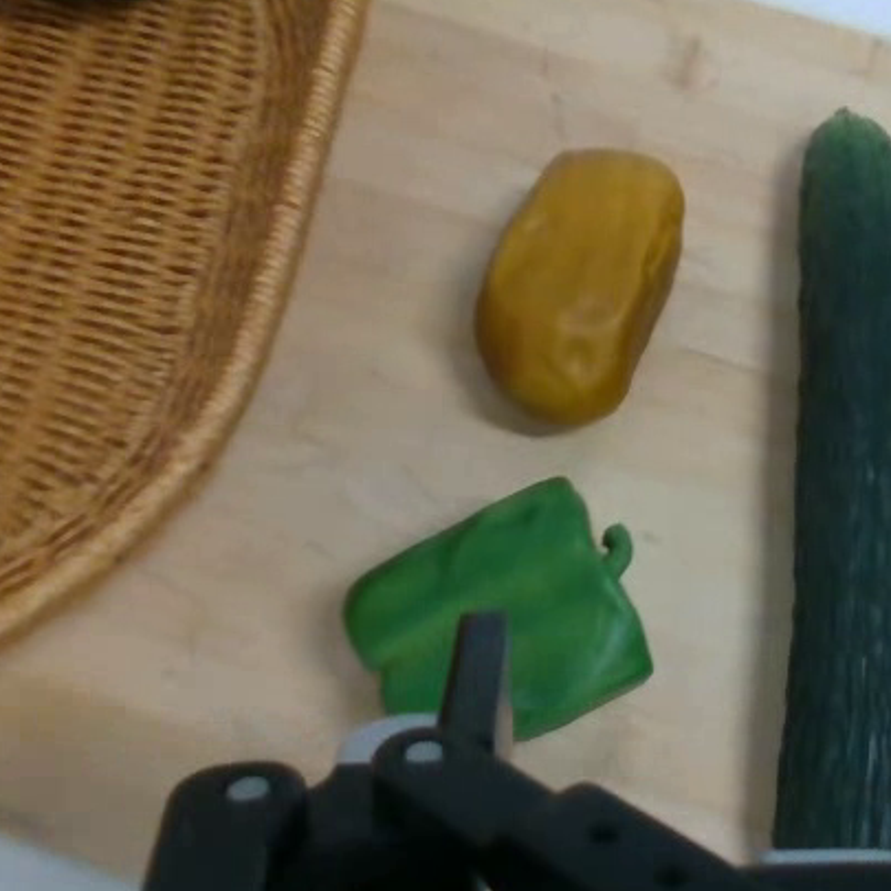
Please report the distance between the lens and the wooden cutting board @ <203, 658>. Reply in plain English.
From the viewpoint of this photo, the wooden cutting board @ <203, 658> is 39.2 cm away.
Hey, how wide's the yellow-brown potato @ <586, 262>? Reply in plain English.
The yellow-brown potato @ <586, 262> is approximately 5.3 cm in width.
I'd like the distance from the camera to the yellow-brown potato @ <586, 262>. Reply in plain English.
The yellow-brown potato @ <586, 262> sits 39.6 cm from the camera.
